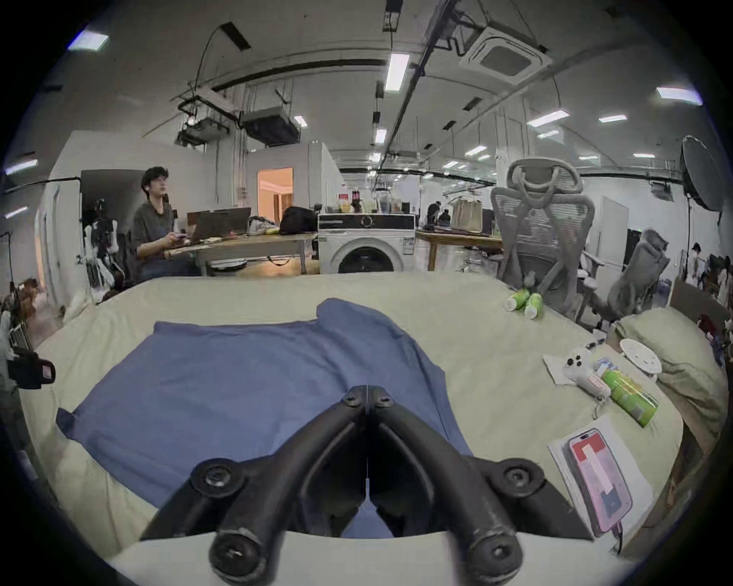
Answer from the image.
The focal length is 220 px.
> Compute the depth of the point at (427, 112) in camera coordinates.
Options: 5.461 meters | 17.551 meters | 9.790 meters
5.461 meters
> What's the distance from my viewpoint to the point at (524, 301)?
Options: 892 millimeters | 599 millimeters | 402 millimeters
599 millimeters
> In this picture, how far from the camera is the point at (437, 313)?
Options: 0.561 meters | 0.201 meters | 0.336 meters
0.561 meters
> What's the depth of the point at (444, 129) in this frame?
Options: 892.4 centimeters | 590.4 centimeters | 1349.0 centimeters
590.4 centimeters
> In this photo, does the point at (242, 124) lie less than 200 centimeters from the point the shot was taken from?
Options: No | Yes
No
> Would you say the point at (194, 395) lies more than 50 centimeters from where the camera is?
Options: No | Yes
No
